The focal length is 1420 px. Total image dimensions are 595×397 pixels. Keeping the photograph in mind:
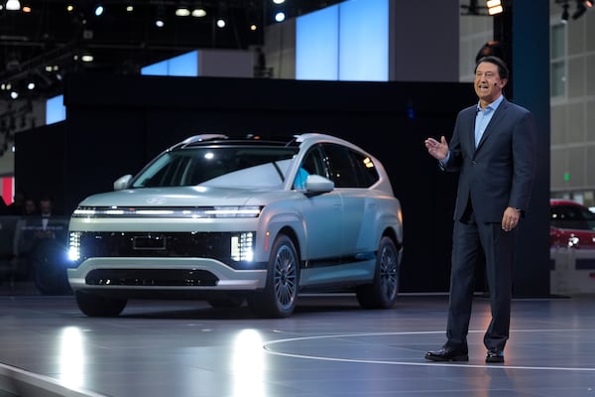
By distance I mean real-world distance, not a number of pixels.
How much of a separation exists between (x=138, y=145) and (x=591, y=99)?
37482 mm

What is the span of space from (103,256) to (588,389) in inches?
272

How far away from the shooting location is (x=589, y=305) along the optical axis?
16.8m

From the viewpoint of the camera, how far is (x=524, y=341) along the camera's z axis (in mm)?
10555

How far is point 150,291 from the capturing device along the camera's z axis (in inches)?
513

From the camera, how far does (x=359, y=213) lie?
1522 centimetres

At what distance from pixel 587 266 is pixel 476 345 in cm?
975

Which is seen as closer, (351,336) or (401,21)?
(351,336)

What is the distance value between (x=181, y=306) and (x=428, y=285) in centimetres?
494

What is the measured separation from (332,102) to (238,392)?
43.0 ft

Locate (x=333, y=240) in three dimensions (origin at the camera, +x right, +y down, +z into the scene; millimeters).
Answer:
(375, 437, 14695)

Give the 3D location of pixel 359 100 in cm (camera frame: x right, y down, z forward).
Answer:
(87, -137, 1984)

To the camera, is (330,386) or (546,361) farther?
(546,361)

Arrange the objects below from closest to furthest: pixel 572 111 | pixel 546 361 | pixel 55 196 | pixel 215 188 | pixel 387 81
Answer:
pixel 546 361 → pixel 215 188 → pixel 387 81 → pixel 55 196 → pixel 572 111

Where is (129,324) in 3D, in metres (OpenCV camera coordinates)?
(-1.49, 1.11, 12.59)

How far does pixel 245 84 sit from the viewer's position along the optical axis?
19609 mm

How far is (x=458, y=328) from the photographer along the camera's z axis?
8930 mm

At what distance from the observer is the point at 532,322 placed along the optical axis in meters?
13.2

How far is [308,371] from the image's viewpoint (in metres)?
8.02

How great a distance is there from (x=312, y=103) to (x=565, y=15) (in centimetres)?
1970

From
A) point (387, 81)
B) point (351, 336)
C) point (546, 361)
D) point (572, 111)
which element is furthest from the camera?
point (572, 111)

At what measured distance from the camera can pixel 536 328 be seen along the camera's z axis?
12320 mm
